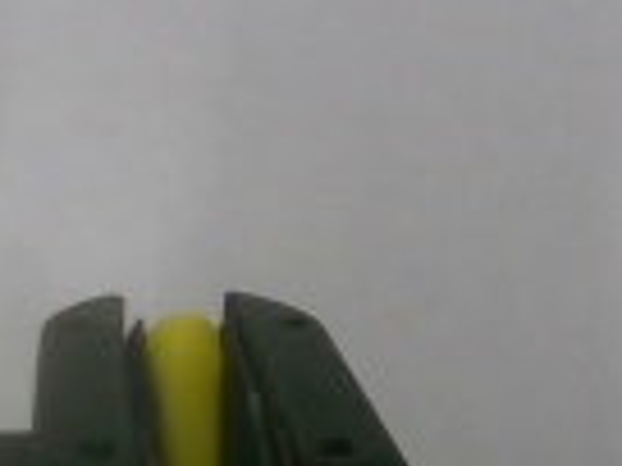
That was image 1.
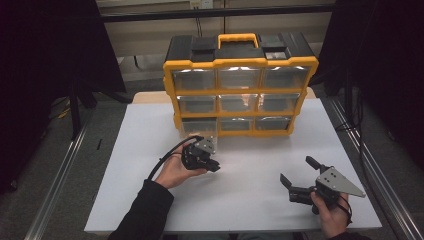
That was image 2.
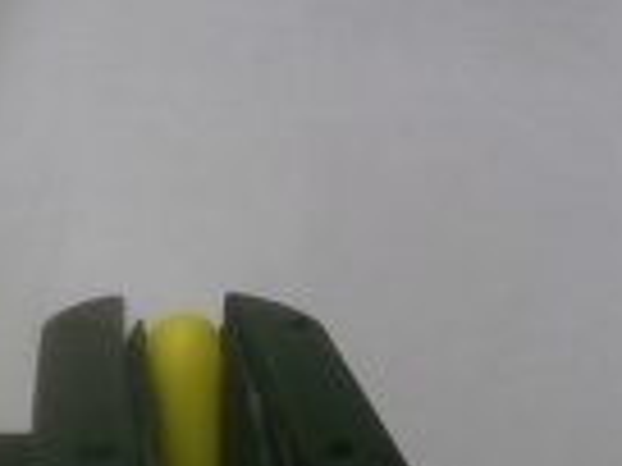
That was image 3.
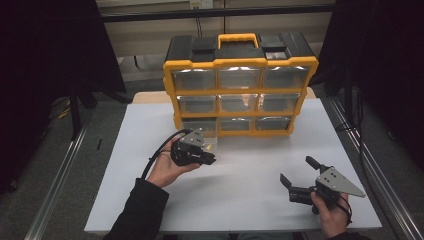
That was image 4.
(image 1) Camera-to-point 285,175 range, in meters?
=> I'd say 0.163 m.
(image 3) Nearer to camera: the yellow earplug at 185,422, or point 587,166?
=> The yellow earplug at 185,422, I think.
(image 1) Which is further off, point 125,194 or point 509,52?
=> I'd go with point 509,52.
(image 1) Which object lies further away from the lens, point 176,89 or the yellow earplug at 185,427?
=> Point 176,89 is the farther one.
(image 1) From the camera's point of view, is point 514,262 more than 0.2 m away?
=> Nope
